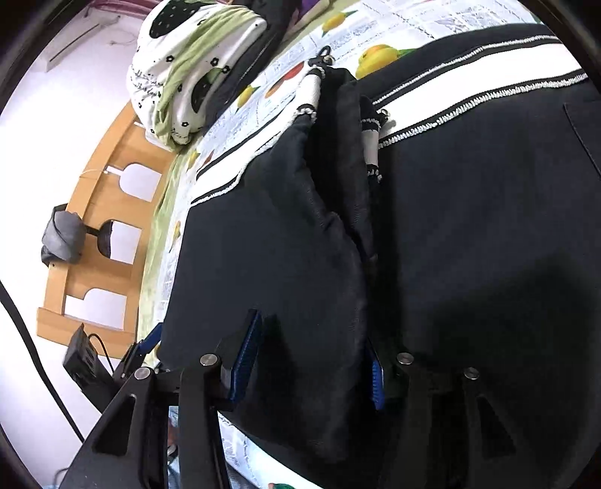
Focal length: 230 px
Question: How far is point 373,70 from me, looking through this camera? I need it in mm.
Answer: Estimated at 159mm.

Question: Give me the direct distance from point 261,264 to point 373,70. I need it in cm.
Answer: The distance is about 20.1cm.

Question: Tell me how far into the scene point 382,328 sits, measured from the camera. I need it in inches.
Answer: About 3.9in.

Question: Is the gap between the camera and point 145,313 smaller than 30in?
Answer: yes

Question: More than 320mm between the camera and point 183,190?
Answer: yes

